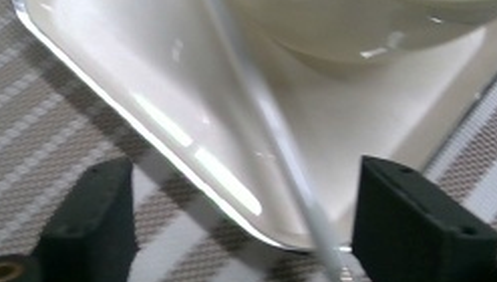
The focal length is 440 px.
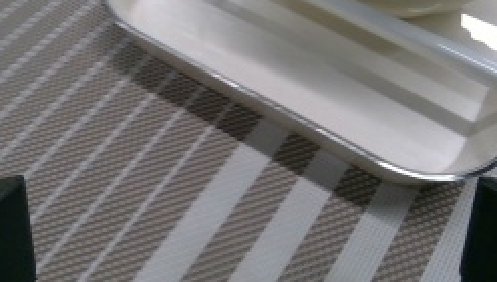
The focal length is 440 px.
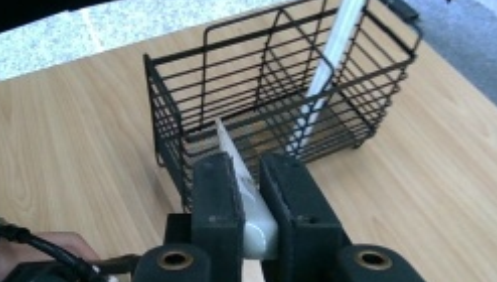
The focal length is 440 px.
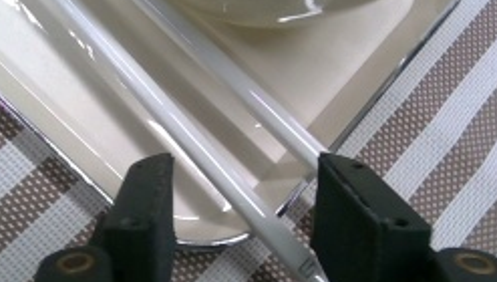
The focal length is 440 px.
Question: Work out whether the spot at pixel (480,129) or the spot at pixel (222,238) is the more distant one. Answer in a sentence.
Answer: It would be the spot at pixel (480,129).

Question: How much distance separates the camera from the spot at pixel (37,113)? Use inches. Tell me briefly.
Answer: Depth: 4.9 inches.

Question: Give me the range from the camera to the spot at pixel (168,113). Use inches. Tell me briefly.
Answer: Maybe 5.1 inches.

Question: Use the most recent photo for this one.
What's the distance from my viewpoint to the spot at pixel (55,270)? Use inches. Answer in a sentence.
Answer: It's about 2.5 inches away.

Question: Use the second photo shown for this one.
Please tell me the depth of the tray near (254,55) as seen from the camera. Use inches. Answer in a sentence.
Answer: I'd say 6.6 inches.

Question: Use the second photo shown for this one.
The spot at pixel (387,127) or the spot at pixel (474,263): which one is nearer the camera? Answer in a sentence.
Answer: The spot at pixel (474,263) is the nearer one.

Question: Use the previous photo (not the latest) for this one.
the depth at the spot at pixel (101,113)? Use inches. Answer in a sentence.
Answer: The depth is 18.4 inches.

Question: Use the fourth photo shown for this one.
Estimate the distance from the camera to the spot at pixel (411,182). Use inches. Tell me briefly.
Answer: 5.9 inches from the camera.

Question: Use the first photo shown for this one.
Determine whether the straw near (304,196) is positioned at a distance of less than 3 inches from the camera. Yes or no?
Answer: No.

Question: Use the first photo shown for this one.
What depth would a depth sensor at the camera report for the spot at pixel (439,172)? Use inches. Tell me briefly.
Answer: About 6.4 inches from the camera.

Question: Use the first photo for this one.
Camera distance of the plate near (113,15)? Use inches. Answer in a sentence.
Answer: It's roughly 6.4 inches from the lens.

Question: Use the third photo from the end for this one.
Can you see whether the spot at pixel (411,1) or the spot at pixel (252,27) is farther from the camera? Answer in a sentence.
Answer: The spot at pixel (252,27) is further away.

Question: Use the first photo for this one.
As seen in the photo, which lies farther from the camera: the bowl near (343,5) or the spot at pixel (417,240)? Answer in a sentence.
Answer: The bowl near (343,5) is further away.

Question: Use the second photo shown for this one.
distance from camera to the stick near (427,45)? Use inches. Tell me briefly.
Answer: Roughly 5.7 inches.

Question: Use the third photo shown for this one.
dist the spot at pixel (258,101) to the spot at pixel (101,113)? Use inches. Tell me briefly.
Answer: About 6.8 inches, straight-line.

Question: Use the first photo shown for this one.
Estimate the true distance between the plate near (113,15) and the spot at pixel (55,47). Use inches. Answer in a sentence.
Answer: The distance is about 1.2 inches.

